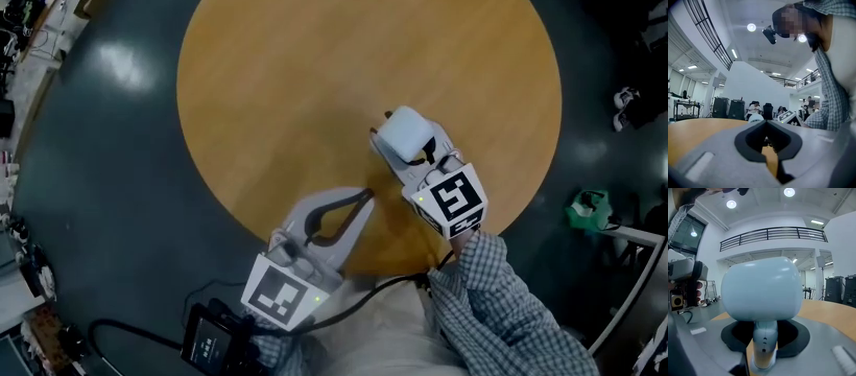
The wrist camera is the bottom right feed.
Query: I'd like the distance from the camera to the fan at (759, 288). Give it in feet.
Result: ~0.2 ft.
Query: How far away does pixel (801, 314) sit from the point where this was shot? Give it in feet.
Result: ~1.0 ft.
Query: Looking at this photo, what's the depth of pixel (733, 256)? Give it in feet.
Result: ~8.9 ft.
